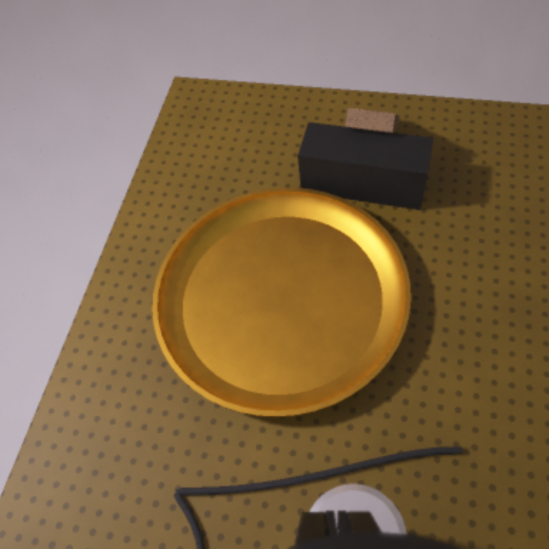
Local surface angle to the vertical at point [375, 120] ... 45°
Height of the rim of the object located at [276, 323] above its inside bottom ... 0.016 metres
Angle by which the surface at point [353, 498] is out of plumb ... 88°
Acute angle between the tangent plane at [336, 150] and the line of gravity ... 90°
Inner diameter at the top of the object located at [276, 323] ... 0.213 metres
